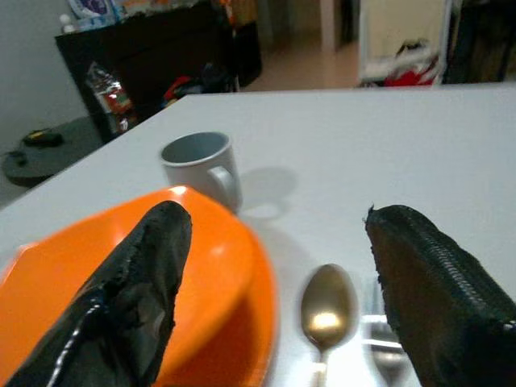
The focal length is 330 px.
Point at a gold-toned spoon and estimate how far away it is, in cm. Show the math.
Position in the image: (328, 304)
Endpoints: (301, 325), (355, 325)
Size in pixels = 355 − 301 = 54 px
Actual size ≈ 4.0 cm
Depth = focal length × actual size / size in pixels = 330 × 4.0 / 54 = 24.4 cm
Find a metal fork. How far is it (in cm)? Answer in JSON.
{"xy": [389, 356], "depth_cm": 22.2}
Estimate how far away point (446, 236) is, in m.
0.073
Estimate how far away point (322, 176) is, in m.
0.432
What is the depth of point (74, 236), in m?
0.290
